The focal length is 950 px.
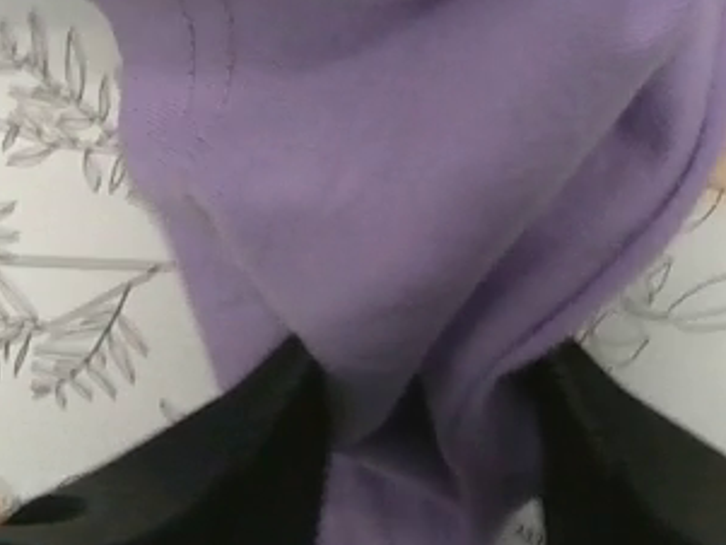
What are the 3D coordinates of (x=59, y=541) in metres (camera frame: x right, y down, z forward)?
(-0.020, 0.018, 0.066)

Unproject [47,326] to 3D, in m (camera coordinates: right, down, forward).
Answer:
(-0.052, 0.009, 0.163)

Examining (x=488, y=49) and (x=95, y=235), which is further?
(x=95, y=235)

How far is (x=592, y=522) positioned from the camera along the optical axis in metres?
0.088

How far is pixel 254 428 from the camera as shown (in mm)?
99

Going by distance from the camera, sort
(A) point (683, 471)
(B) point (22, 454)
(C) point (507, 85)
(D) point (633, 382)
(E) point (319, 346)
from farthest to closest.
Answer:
(B) point (22, 454) → (D) point (633, 382) → (E) point (319, 346) → (C) point (507, 85) → (A) point (683, 471)

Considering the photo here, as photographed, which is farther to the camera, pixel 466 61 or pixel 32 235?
pixel 32 235

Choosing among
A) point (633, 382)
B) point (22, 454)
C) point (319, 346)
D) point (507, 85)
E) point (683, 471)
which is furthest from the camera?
point (22, 454)

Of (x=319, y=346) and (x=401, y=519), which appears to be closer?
(x=319, y=346)

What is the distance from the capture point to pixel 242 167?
13.1cm

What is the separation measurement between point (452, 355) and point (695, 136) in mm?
44

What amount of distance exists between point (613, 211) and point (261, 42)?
5.2cm

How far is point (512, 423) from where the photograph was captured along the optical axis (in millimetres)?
141

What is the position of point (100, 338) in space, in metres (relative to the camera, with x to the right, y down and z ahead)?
(-0.044, 0.011, 0.163)

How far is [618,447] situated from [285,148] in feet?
0.201

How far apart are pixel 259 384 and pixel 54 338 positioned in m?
0.063

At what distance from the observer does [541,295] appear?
0.126 metres

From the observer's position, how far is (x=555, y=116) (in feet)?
0.355

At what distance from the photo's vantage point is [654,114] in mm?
116

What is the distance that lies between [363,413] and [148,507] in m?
0.061

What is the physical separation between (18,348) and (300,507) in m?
0.074

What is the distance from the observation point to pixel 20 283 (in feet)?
0.530

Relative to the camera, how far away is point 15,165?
0.155 meters
